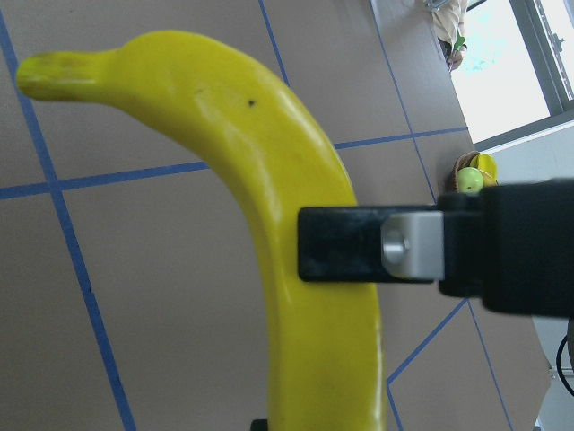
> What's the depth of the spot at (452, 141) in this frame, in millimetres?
1145 millimetres
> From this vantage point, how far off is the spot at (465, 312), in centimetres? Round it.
95 centimetres
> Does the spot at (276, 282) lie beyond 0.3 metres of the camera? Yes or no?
no
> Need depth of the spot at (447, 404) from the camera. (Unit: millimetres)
793 millimetres
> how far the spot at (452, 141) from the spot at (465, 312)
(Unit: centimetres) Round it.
47 centimetres
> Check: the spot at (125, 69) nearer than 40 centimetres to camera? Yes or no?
yes
